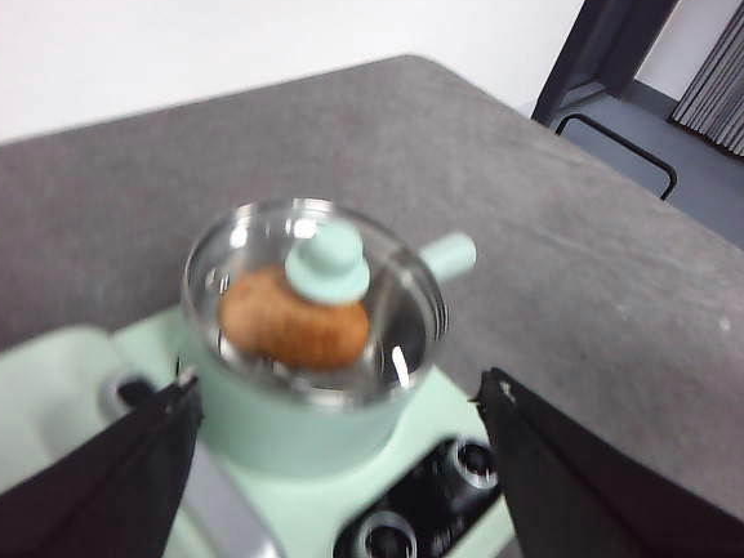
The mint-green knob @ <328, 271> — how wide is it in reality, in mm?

43

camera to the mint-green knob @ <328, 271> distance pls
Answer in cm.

32

